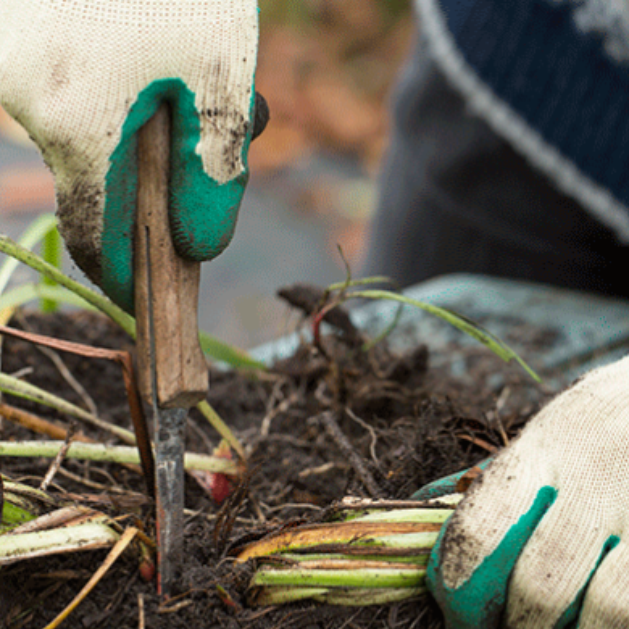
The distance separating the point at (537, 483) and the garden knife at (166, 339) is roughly 132 mm.
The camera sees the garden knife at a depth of 322 mm.
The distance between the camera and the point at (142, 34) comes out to 314 mm.
